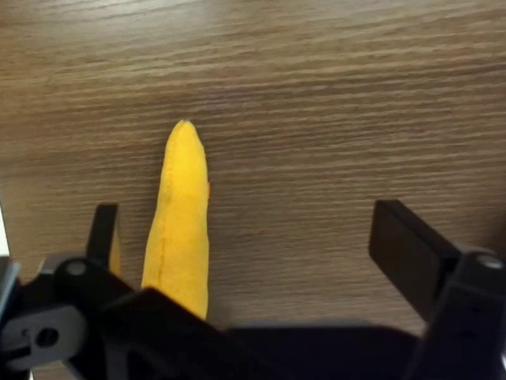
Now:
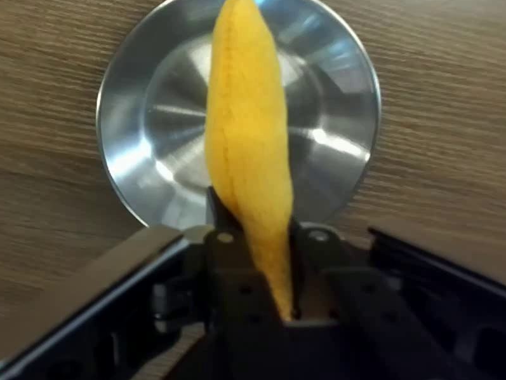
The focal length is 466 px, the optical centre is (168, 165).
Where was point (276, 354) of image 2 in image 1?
on the gripper
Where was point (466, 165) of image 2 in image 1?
out of view
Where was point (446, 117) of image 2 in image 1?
out of view
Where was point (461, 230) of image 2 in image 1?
out of view
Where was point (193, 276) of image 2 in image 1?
on the gripper
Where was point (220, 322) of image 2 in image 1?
on the gripper
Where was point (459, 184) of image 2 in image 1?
out of view
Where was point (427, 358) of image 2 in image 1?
on the gripper
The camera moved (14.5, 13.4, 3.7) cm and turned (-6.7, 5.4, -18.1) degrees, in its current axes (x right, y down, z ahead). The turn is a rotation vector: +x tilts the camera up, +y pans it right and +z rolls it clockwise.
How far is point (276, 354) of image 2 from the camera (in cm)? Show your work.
In image 1: it moves with the camera, so can't triangulate
Estimated depth ≈ 7.8 cm
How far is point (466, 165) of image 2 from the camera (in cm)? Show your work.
In image 1: out of view, so can't triangulate
Estimated depth ≈ 25.7 cm
